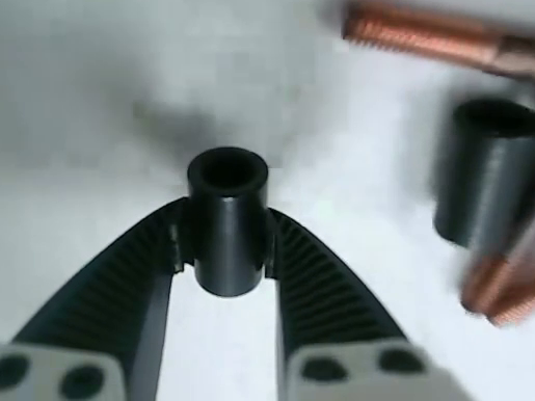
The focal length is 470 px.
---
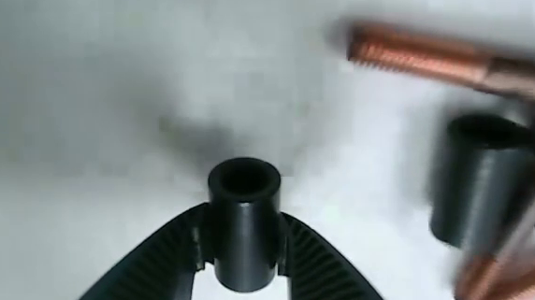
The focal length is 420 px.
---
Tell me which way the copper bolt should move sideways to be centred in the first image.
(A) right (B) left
B
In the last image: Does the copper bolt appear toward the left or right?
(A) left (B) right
B
